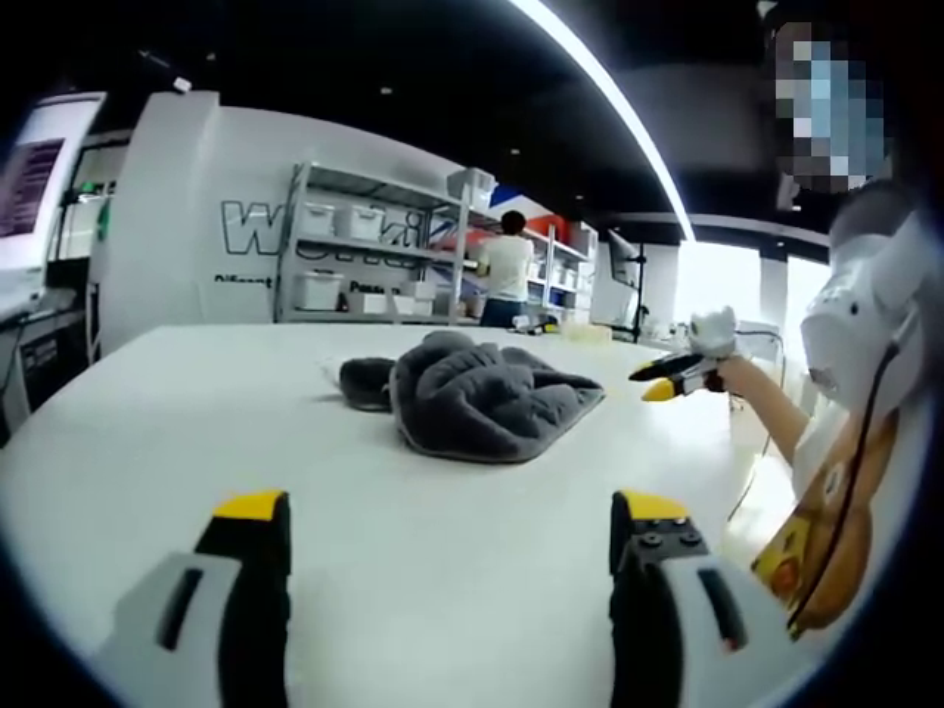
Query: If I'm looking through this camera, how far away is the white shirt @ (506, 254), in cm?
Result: 251.6 centimeters
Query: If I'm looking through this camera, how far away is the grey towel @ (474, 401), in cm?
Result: 26.7 centimeters
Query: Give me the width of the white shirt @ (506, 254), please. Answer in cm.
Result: 40.8 centimeters
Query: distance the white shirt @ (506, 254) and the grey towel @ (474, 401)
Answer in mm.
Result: 2435 millimeters
